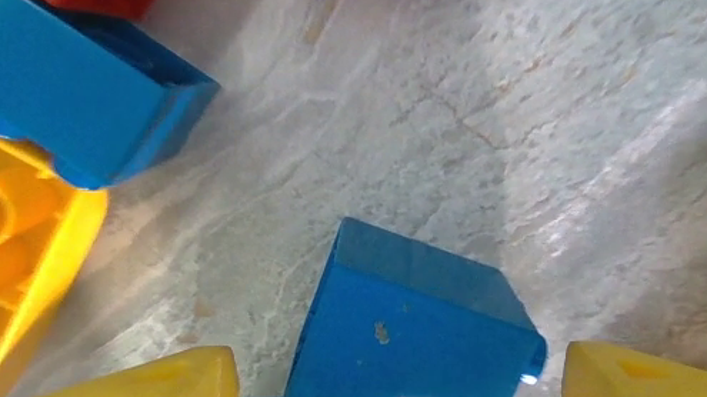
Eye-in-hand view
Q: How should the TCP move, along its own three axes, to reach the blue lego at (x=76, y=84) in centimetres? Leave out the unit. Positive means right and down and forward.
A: -5.1, -4.5, 1.6
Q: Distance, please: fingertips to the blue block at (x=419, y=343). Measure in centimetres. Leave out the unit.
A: 0.6
